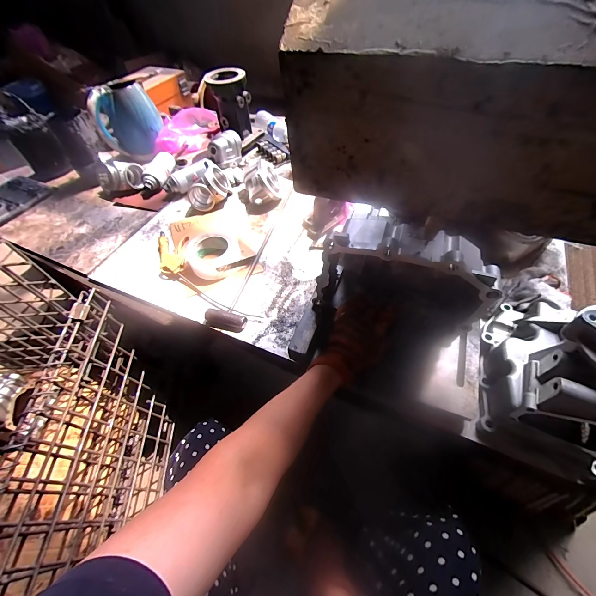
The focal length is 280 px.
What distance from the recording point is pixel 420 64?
16.1cm

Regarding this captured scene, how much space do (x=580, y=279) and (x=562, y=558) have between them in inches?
28.10

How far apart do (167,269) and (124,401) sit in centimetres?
34.3

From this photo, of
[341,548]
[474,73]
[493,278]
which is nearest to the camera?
[474,73]

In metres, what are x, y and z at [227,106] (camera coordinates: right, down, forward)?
(-0.225, -0.609, 0.908)

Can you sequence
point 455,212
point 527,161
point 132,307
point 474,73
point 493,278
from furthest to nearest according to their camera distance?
point 132,307, point 493,278, point 455,212, point 527,161, point 474,73

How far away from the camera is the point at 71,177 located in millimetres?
1011

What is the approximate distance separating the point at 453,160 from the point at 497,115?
0.035 meters

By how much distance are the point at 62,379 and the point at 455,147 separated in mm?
657

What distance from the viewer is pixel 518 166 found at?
186mm

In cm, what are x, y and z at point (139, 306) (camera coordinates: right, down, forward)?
(-35.6, 1.8, 63.8)

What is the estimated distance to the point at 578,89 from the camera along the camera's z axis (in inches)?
5.78

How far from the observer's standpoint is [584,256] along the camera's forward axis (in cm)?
68.3

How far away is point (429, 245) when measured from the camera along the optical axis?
376 millimetres

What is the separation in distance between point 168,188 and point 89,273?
0.344 meters

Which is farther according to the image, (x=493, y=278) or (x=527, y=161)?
(x=493, y=278)

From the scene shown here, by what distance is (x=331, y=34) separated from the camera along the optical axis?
17.3 centimetres

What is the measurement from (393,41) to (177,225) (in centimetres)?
72.6

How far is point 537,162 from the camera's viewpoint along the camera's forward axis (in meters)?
0.181

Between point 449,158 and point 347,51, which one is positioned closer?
point 347,51

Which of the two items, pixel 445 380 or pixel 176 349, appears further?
pixel 176 349

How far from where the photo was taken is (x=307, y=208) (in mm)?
767

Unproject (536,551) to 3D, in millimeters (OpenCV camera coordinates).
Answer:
(614, 655, 734)
